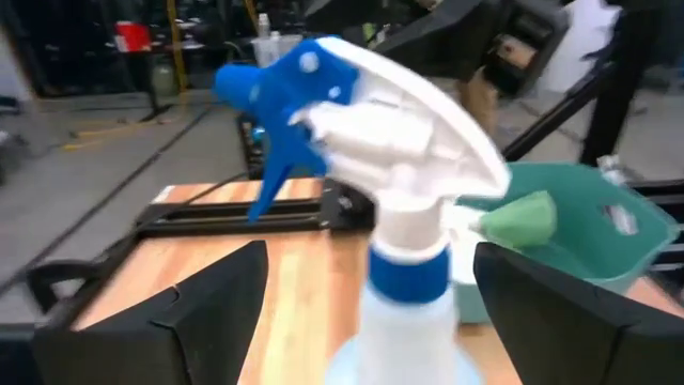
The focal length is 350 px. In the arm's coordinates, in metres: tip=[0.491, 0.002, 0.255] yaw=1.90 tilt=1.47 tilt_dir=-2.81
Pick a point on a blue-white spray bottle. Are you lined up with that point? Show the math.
Blue-white spray bottle: at (412, 215)
Spot straight below the gripper: (380, 339)
Offset right in the image ≈ 0.012 m
Offset up in the image ≈ 0.007 m
Image right, in the arm's axes = (cos(yaw), sin(yaw)) = (cos(1.90), sin(1.90)) = (-0.323, 0.946)
Image up, in the arm's axes = (-sin(yaw), cos(yaw)) = (-0.946, -0.323)
Move = offset right × image right + offset up × image up = 0.012 × (-0.323, 0.946) + 0.007 × (-0.946, -0.323) = (-0.010, 0.009) m
Target = tip + move = (0.491, 0.002) + (-0.010, 0.009) = (0.481, 0.011) m
Distance to move = √((-0.010)² + 0.009²) = 0.013 m
Lined up (within 0.02 m)? 0.013 < 0.02, so yes
